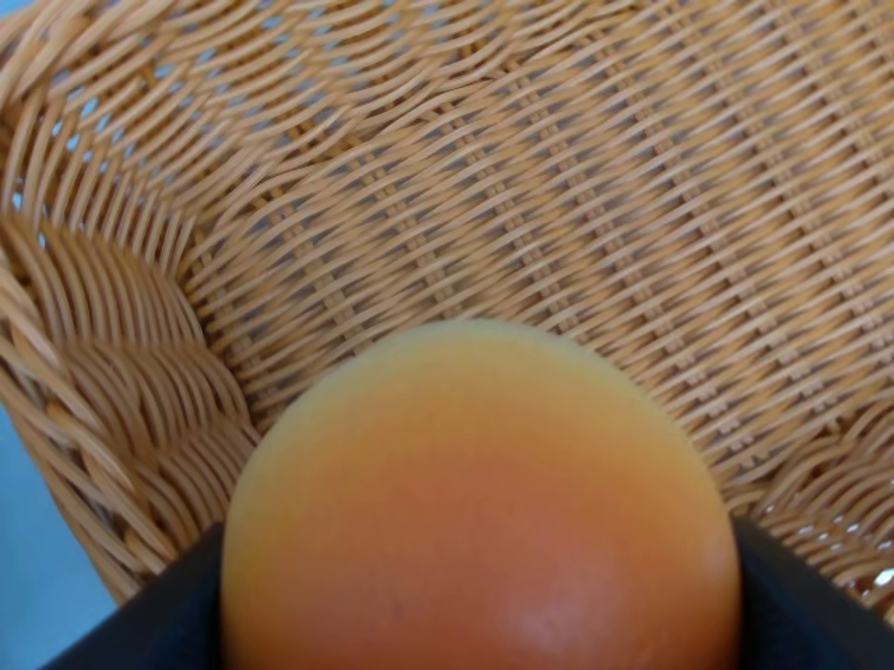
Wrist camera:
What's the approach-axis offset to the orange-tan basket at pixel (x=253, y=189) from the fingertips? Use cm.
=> That'd be 10.3 cm.
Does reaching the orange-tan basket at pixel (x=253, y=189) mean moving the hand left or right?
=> My answer: left.
